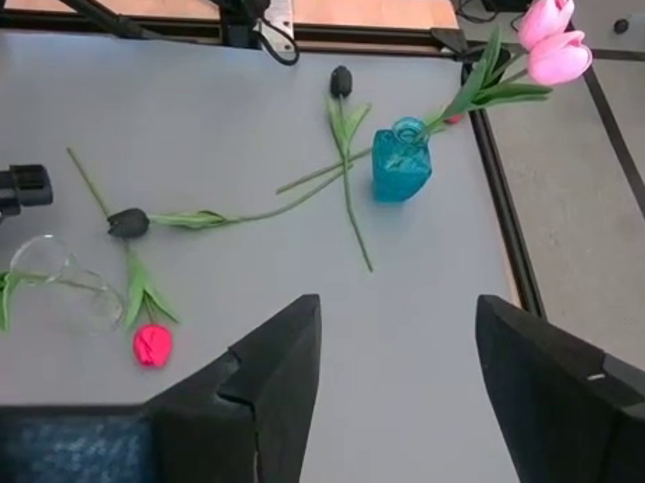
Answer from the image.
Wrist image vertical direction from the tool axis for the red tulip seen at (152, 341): down
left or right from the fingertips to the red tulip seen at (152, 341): left
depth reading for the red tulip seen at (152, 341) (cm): 48.3
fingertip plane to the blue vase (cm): 44.3
